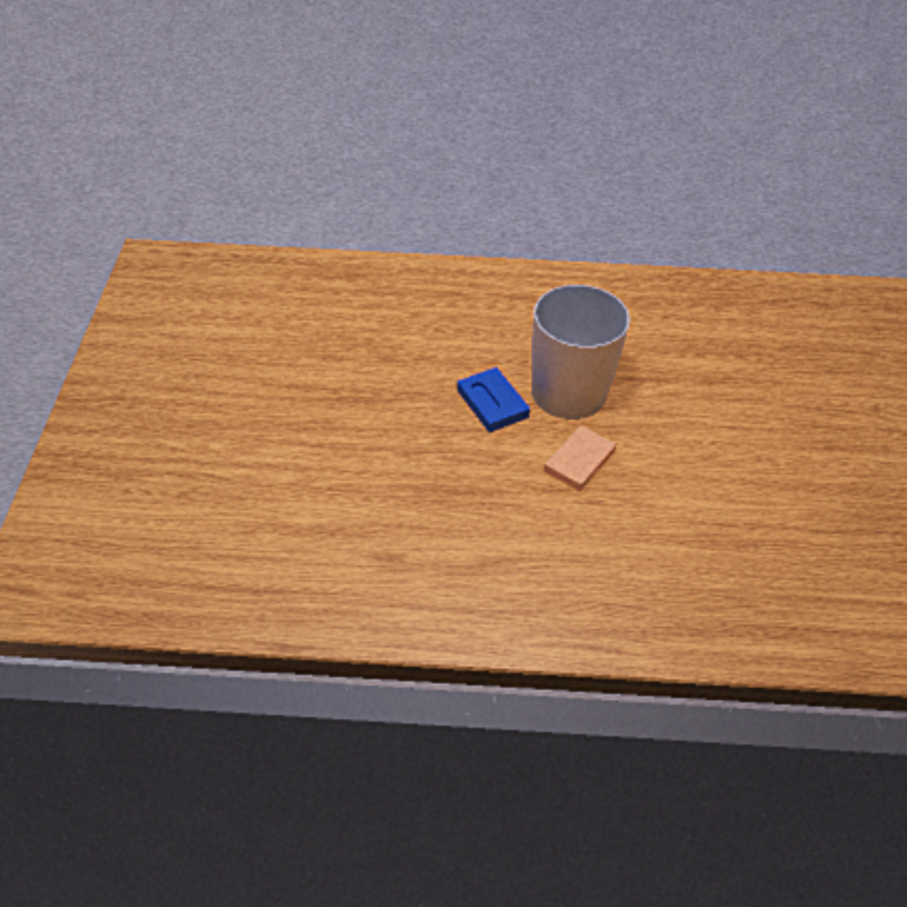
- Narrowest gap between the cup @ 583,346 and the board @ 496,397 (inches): 0.6
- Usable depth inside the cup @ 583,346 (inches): 3.9
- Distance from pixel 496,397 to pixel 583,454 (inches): 4.4
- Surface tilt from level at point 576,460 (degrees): 0
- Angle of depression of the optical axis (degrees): 48
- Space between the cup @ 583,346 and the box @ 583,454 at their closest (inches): 0.7
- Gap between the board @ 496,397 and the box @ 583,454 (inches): 2.0
